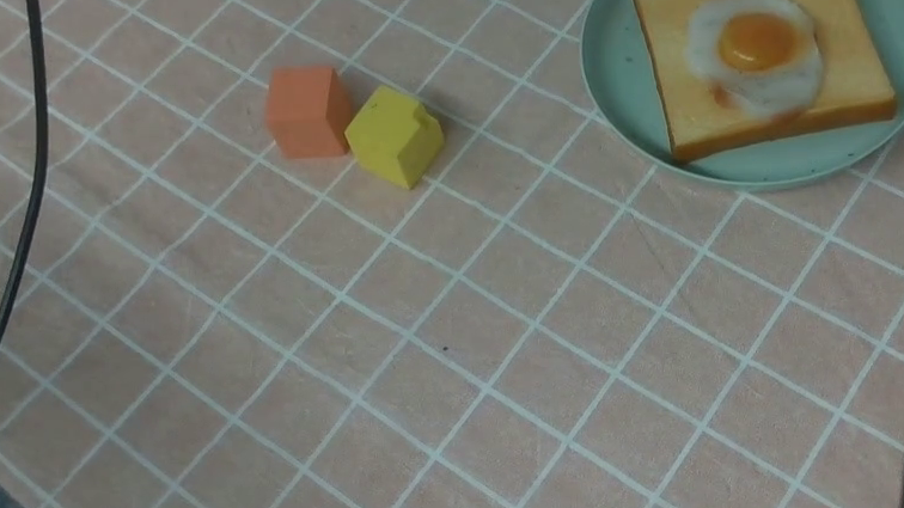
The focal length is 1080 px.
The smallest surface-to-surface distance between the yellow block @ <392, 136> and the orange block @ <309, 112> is 14 mm.
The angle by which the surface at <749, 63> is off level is 13°.
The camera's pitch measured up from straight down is 31°.
